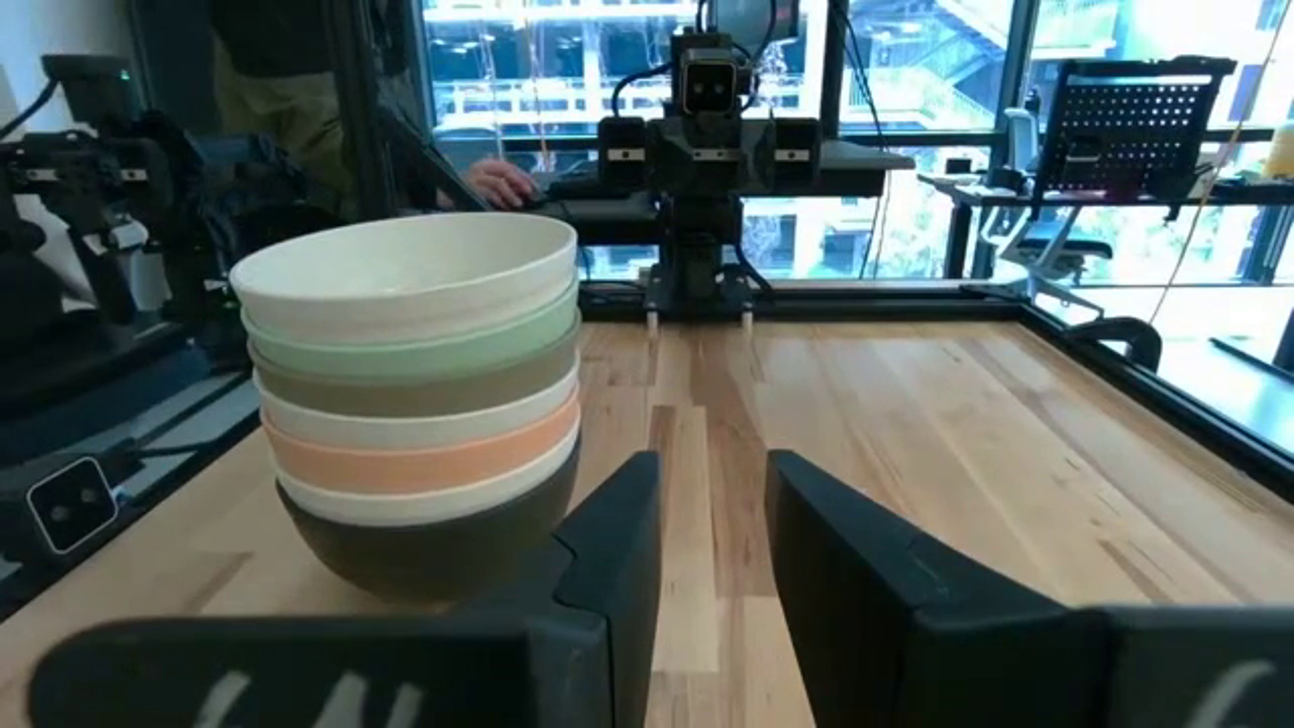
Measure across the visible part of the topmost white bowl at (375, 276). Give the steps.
Physical span ≈ 13.0 cm
Opposite edges: (239, 296), (573, 263)
Span in the image = sqrt((573 - 239)^2 + (296 - 263)^2) = 336 px
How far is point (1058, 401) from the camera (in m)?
0.55
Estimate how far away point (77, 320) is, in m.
1.53
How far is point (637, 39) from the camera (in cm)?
355.1
